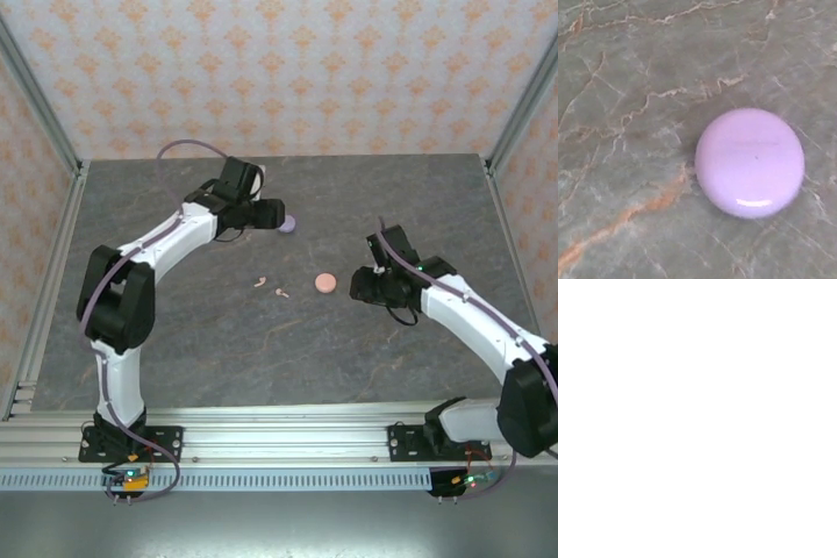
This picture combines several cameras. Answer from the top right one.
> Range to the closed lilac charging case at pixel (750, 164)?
That's 210 mm.
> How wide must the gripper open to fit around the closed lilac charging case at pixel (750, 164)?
Best guess: 49 mm.
